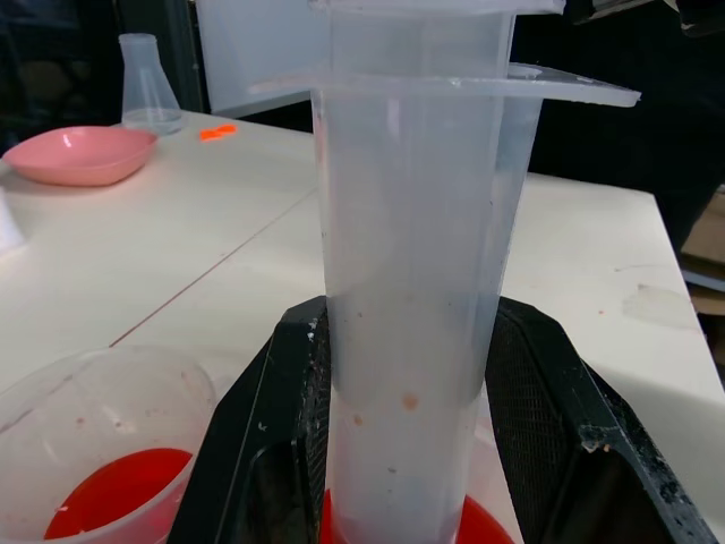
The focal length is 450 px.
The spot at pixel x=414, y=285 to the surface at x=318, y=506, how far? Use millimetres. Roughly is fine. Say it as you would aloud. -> thirty-nine millimetres
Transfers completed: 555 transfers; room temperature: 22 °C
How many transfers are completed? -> 555 transfers are completed.
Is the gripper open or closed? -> The gripper is partly open, with its fingers closed around an object.
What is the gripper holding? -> It is holding a clear plastic tube with a flange near the top.
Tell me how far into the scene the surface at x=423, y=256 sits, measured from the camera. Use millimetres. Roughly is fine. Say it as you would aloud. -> seventy-five millimetres
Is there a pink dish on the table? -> Yes, there is a pink dish on the table.
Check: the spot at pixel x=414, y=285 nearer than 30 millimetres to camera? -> nope
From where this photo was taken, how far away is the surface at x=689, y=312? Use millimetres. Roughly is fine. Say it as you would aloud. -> three hundred seventy-four millimetres
